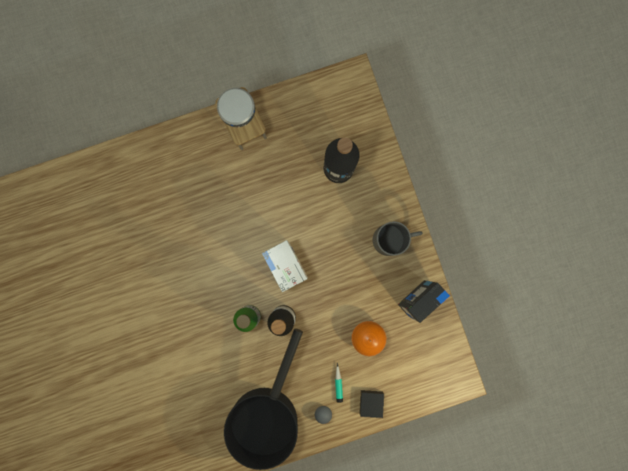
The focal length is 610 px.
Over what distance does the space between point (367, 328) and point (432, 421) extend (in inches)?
34.34

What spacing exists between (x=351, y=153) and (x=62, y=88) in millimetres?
1376

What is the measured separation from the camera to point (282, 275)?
1.357 meters

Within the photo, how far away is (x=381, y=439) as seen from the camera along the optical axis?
2.123 metres

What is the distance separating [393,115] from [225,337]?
1088 millimetres

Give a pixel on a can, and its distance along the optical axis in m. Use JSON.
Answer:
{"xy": [235, 107], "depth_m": 1.375}

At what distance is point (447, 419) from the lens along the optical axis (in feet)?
6.975

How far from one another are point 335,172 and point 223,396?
24.29 inches

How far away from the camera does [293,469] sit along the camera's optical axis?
211.7 cm

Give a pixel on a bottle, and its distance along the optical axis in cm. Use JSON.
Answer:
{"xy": [246, 318], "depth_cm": 135.7}

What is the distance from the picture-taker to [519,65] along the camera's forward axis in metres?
2.182

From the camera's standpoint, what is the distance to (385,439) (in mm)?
2123

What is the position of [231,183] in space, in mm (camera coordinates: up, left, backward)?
(130, 204, -1511)

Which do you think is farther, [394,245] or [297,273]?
[394,245]

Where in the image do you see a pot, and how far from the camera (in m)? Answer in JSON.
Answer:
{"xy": [264, 421], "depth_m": 1.481}

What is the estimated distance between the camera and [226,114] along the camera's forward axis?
1374 mm

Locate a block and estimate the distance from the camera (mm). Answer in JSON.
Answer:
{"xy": [371, 403], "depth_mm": 1457}

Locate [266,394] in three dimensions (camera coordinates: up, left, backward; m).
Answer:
(-0.368, 0.110, -1.405)

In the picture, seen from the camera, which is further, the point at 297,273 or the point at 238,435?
the point at 238,435

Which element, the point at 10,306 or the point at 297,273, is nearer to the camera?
the point at 297,273

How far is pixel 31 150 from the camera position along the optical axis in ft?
7.104
